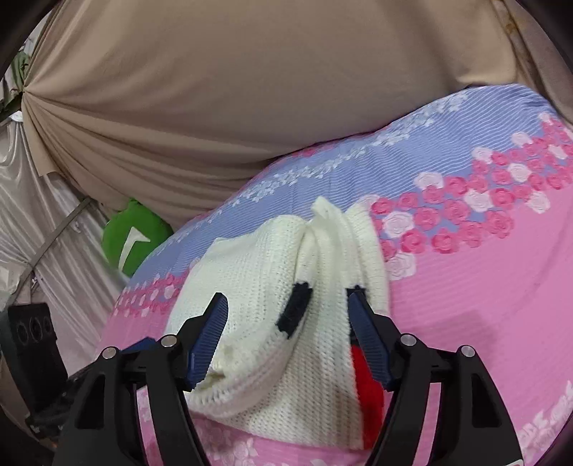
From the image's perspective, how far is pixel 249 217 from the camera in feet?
1.459

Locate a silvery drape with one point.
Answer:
(36,215)

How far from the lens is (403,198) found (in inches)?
9.68

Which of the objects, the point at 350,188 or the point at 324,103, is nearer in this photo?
the point at 350,188

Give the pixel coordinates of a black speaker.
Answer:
[32,329]

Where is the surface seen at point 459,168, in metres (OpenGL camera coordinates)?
(0.224, 0.093, -0.213)

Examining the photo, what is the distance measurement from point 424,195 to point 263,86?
0.351 metres

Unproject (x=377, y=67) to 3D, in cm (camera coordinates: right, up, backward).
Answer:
(17.0, 32.6, -29.8)

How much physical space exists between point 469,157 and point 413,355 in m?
0.293

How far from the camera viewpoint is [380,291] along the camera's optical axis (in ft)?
0.578

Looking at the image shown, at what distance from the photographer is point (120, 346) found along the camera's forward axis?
0.452 metres

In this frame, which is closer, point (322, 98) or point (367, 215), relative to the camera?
point (367, 215)

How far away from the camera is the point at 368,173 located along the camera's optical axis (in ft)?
1.024

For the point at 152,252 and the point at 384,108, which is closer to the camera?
the point at 384,108

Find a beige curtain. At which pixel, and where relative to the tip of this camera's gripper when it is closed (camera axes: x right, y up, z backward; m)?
(214, 107), offset (-0.156, 0.319, -0.265)

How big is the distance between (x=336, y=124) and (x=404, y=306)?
0.393 meters

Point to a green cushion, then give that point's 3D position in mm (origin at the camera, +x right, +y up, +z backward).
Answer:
(132, 240), at (-632, -1, -746)

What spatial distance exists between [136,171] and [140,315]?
0.458 m

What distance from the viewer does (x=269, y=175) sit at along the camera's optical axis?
0.497 meters

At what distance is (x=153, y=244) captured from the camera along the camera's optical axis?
77.6 centimetres

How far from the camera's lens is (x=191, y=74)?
32.2cm
